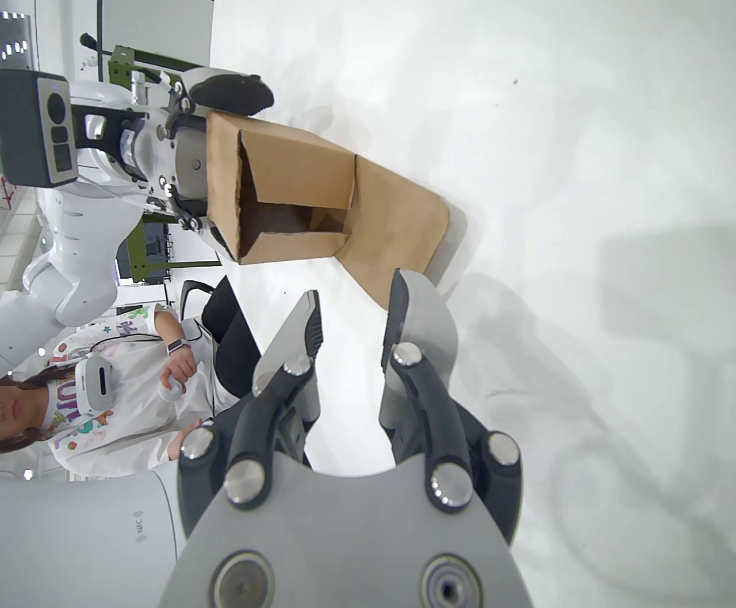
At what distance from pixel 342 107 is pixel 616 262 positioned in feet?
0.618

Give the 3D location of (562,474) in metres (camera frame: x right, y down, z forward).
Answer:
(0.085, 0.078, 0.109)

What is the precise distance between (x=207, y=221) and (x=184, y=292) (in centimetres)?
90.5

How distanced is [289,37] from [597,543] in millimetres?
397

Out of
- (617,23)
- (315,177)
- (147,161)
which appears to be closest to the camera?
(617,23)

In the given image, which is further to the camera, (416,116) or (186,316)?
(186,316)

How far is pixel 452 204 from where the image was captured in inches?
5.32

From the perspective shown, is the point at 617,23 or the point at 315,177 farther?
the point at 315,177

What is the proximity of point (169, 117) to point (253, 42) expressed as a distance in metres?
0.202

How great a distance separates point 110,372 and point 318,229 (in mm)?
895

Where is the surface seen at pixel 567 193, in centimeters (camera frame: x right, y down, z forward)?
(7.4, -3.5, 9.6)

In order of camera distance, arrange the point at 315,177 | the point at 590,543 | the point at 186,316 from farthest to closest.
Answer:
1. the point at 186,316
2. the point at 315,177
3. the point at 590,543

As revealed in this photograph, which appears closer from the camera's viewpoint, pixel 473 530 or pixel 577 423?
pixel 473 530

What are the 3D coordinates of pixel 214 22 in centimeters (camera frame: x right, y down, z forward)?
(-24.2, -43.9, 41.3)

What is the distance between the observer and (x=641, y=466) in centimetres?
8.6

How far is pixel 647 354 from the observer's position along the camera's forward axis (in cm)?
8.3

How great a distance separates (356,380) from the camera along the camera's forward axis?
233 millimetres

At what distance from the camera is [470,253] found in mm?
131

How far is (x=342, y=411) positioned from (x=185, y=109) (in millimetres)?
271

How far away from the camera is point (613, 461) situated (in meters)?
0.093

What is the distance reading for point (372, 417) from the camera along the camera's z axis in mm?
223

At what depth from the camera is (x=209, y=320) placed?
0.896 meters

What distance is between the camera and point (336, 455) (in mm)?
290
